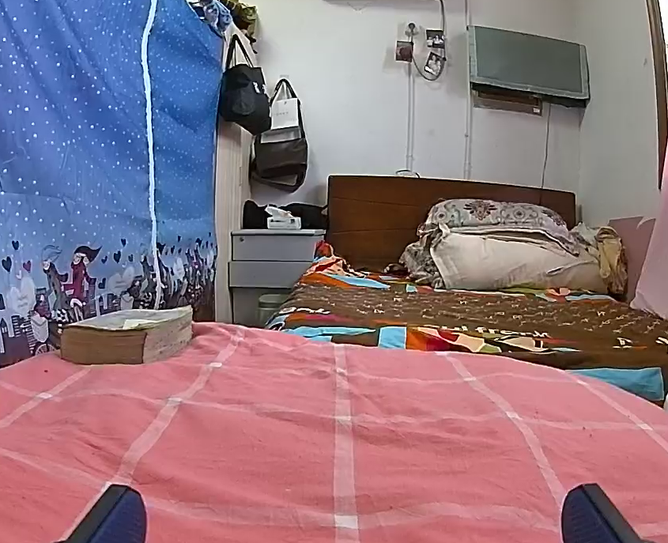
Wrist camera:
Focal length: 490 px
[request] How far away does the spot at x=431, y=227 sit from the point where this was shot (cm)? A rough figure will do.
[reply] 225 cm
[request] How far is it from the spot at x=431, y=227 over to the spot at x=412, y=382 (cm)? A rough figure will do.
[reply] 196 cm
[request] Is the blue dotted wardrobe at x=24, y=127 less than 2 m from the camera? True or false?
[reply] true
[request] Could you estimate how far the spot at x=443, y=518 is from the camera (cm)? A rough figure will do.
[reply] 17 cm
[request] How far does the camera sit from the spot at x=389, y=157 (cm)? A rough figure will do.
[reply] 274 cm
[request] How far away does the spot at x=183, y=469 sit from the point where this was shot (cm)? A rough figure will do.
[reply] 21 cm
